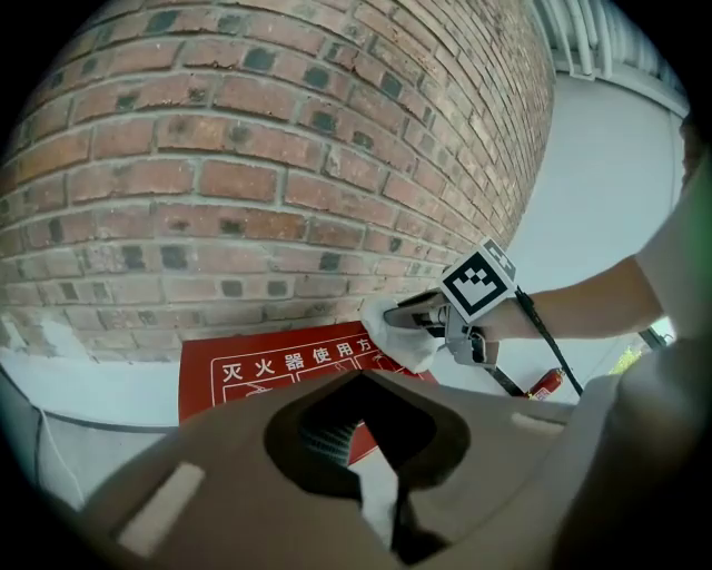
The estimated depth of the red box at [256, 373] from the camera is 170 mm.
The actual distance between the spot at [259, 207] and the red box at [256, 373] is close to 229 mm.
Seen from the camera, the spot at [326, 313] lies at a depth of 422 mm.
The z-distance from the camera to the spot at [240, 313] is 295 mm.
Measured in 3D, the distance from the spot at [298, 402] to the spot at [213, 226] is 267 mm.
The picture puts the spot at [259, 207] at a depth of 218 mm.
